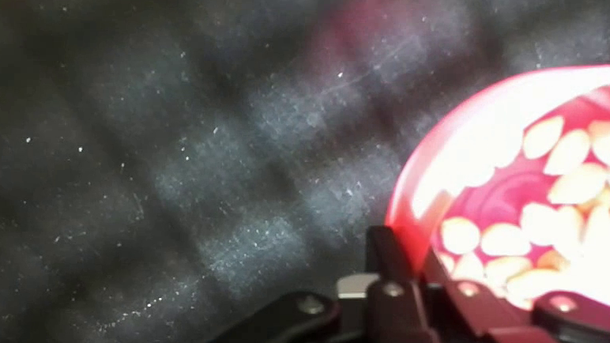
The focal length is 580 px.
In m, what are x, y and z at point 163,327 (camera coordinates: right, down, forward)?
(-0.066, 0.073, 0.266)

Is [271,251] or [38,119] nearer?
[38,119]

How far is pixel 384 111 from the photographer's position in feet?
0.794

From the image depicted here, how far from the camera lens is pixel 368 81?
0.236 metres

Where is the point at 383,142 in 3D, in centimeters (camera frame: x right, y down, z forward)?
(3.3, -1.2, 24.7)

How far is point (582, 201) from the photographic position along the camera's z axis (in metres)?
0.189

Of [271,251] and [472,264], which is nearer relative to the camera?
[472,264]

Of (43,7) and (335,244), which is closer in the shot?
(43,7)

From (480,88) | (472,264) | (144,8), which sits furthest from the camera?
(480,88)

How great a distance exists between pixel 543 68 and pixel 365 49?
76 millimetres

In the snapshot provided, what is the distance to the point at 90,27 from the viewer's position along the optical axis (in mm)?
214

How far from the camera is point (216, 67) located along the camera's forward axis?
226mm

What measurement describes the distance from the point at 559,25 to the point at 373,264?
14.6 cm

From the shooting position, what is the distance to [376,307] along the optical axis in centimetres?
12.0

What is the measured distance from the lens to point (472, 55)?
0.781 feet

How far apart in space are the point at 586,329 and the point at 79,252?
0.665 feet

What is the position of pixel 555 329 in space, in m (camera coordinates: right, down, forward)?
(0.050, 0.031, 0.115)

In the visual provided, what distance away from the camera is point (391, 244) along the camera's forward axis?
0.154m

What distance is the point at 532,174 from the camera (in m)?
0.189

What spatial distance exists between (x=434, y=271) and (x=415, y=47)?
0.120m

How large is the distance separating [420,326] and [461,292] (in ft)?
0.072

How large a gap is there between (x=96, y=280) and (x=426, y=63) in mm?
169

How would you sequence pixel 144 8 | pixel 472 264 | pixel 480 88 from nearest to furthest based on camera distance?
1. pixel 472 264
2. pixel 144 8
3. pixel 480 88
